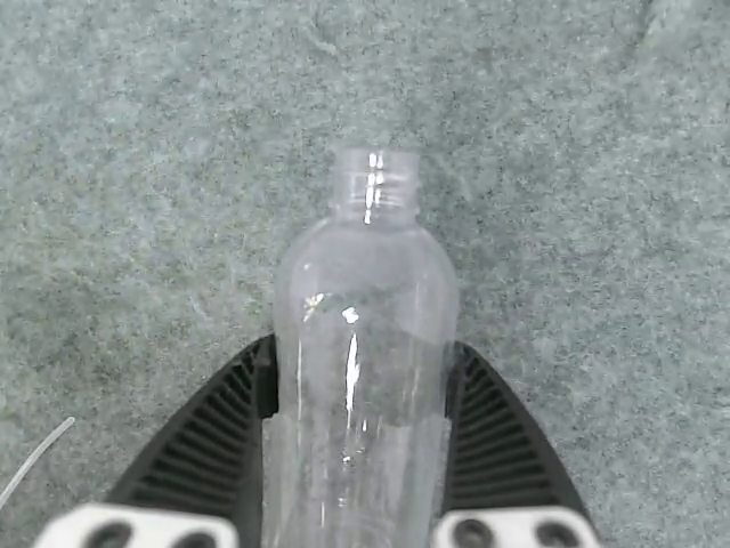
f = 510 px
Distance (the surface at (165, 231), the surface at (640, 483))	9.0 inches
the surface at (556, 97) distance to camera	9.7 inches
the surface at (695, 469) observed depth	8.3 inches
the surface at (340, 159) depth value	9.4 inches
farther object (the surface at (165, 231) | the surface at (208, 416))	the surface at (165, 231)
